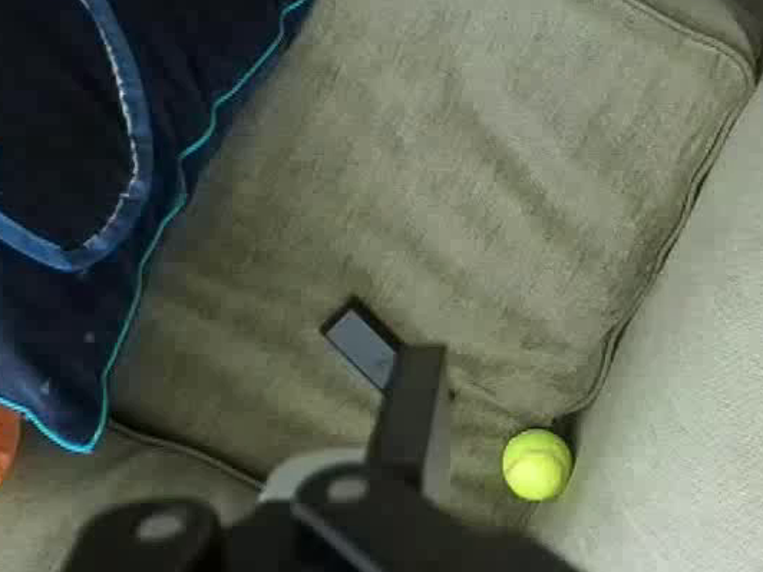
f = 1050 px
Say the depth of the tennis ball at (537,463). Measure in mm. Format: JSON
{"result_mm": 610}
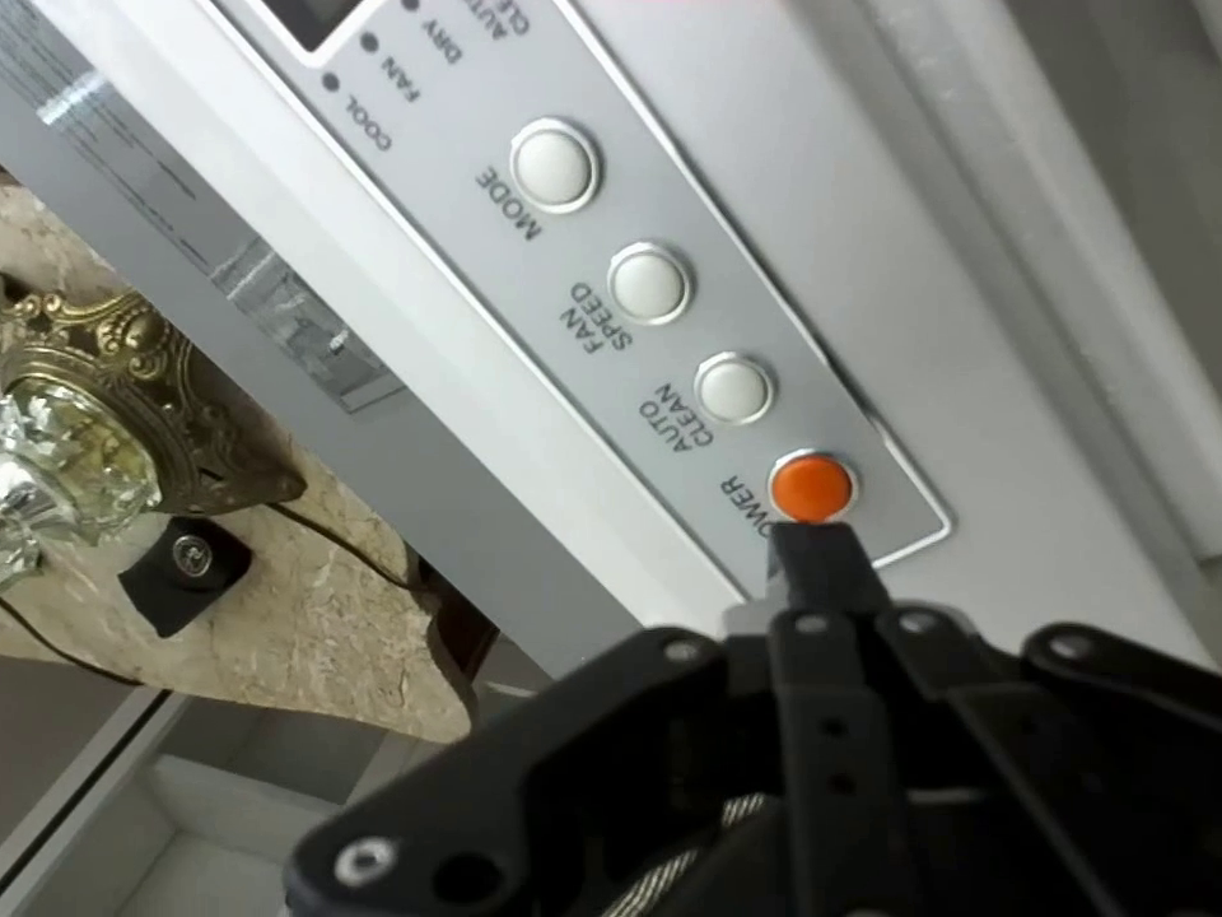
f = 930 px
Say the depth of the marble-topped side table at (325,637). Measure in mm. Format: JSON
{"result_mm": 797}
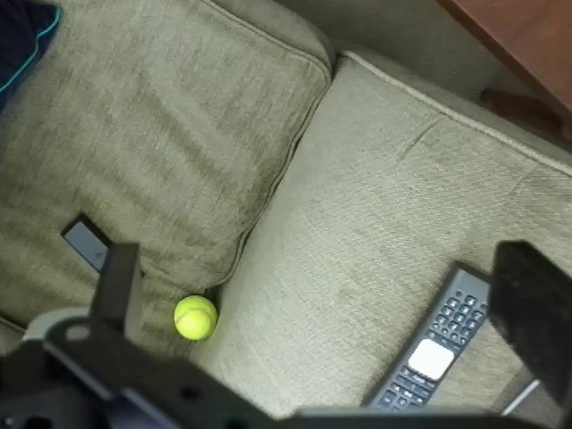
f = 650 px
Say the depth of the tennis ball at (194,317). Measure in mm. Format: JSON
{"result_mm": 621}
